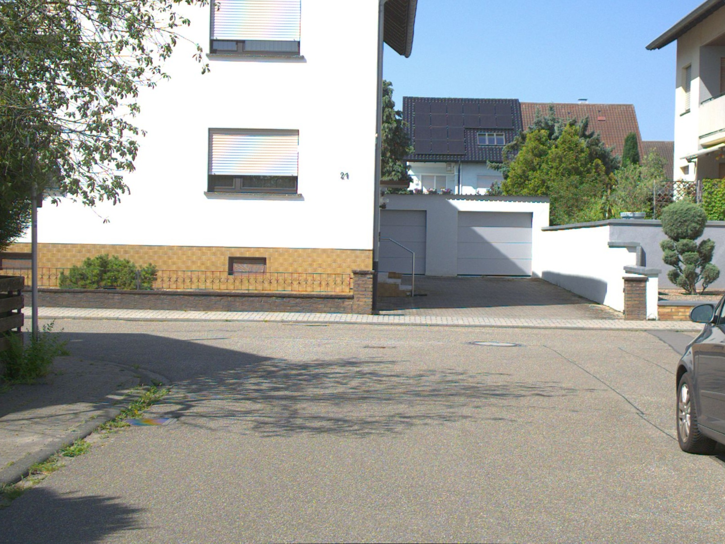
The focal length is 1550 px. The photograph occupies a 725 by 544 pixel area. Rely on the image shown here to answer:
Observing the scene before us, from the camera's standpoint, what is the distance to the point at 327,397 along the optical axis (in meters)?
15.2

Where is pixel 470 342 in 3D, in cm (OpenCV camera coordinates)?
(160, 103, 2304)

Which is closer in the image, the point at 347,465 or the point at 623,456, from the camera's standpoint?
the point at 347,465

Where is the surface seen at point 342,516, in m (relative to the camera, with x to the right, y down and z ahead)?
(-0.11, 1.36, 8.69)

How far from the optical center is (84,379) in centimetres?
1641

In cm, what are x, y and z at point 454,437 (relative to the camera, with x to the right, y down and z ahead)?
(72, 130, 1224)

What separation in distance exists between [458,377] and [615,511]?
8.37m

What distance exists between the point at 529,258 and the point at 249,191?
68.2 feet

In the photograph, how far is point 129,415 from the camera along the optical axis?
13.7m

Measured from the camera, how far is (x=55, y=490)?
9674 mm

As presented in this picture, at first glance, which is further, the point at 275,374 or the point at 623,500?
the point at 275,374

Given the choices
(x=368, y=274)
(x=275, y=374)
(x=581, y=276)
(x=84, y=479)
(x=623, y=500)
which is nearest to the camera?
(x=623, y=500)

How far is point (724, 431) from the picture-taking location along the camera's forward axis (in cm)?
1080

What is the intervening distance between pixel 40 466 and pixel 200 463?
1114 millimetres

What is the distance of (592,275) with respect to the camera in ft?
133

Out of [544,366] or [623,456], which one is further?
[544,366]

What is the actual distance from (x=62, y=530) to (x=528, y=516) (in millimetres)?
2594

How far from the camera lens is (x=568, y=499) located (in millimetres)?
9455

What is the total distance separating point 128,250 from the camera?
3202cm

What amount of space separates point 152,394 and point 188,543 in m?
7.29

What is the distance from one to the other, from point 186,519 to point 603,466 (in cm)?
350

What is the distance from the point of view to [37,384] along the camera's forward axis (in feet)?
51.5

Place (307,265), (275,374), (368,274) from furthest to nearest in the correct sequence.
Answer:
(307,265) → (368,274) → (275,374)
